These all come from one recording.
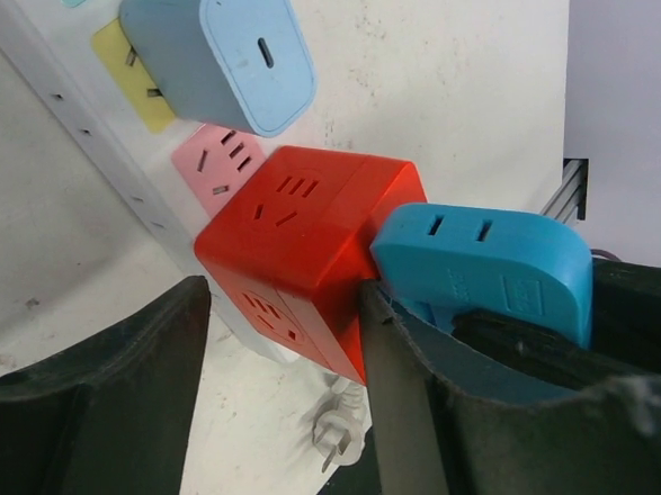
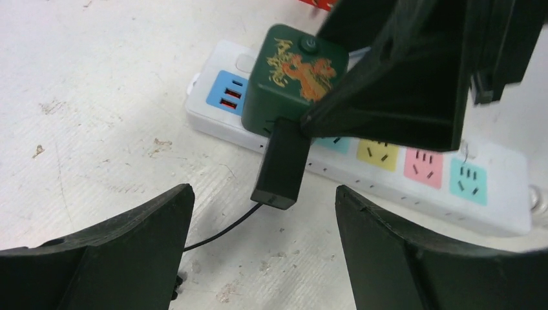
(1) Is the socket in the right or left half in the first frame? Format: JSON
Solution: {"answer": "left"}
